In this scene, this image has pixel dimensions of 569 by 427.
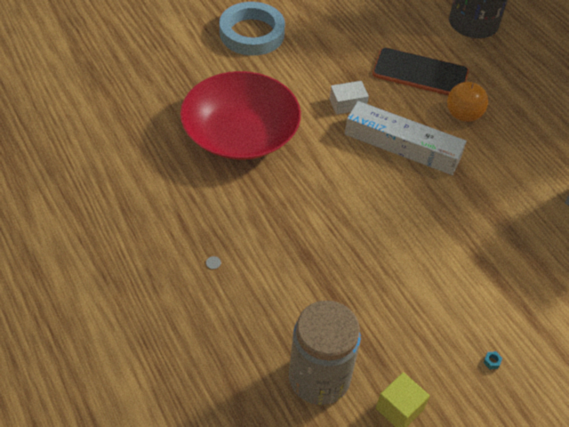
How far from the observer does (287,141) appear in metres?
1.190

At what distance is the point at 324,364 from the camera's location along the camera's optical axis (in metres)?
0.905

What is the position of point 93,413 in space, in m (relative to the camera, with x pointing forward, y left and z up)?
(0.970, 0.223, -0.234)

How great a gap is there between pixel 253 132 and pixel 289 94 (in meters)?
0.079

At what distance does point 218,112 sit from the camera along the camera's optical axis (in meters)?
1.271

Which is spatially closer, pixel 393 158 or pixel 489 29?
pixel 393 158

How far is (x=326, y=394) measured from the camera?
962 millimetres

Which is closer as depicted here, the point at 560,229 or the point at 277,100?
the point at 560,229

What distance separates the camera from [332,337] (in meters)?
0.905

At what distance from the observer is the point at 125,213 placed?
1.151 m

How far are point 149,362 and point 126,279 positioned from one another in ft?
0.415

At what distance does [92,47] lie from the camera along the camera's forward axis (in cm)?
135.6

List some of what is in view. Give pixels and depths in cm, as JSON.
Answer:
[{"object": "cube", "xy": [402, 401], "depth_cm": 95.2}]

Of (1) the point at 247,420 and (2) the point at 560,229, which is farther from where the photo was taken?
(2) the point at 560,229

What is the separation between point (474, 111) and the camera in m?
1.253

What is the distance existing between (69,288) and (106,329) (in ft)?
0.264

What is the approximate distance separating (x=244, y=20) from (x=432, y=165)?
432 mm

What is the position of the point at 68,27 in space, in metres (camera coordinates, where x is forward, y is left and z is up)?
(1.384, 0.360, 0.311)
